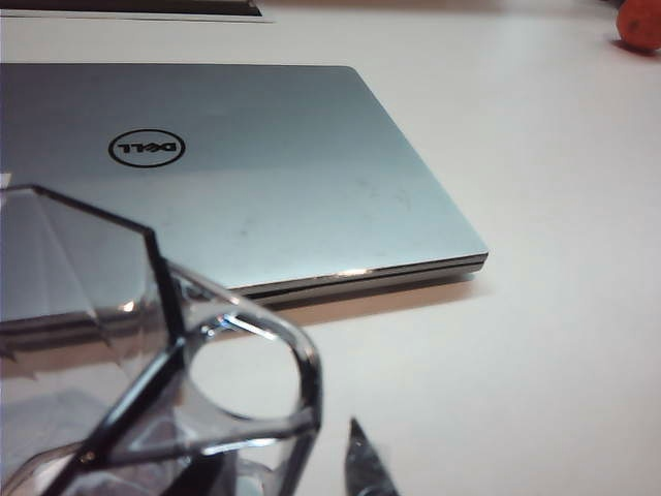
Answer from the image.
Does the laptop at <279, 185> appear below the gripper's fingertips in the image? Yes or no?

no

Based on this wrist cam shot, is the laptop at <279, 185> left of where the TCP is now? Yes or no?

yes

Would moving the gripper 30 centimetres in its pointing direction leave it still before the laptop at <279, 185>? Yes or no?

no

